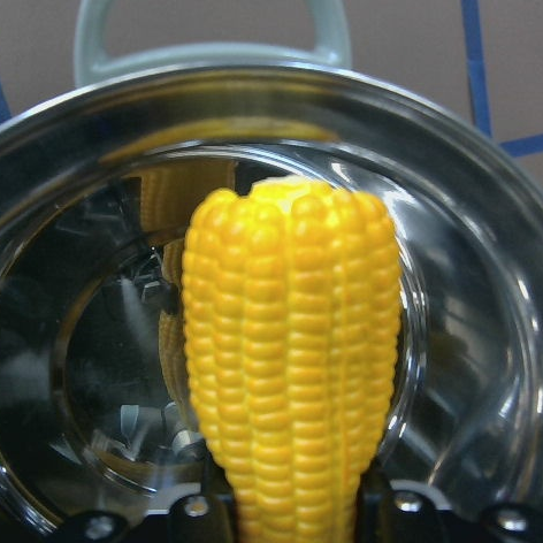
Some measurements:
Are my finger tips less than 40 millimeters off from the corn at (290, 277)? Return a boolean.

False

